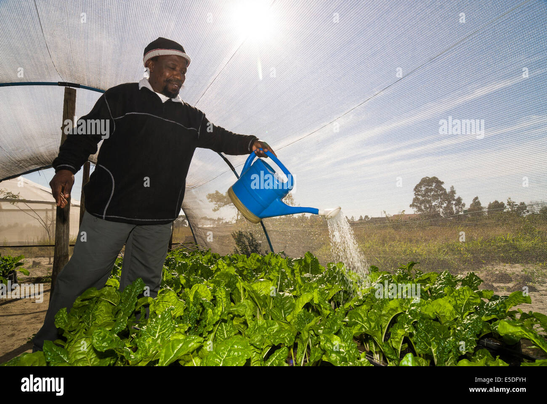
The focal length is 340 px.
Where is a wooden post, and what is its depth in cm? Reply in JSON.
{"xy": [65, 210], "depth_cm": 337.9}
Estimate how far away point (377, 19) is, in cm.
167.4
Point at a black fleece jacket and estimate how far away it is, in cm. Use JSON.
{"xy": [142, 153], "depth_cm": 183.8}
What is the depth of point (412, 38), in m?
1.615
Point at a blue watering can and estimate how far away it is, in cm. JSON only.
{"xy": [266, 191], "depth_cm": 186.7}
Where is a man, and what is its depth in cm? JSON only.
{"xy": [133, 177], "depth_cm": 180.4}
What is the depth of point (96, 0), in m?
2.081
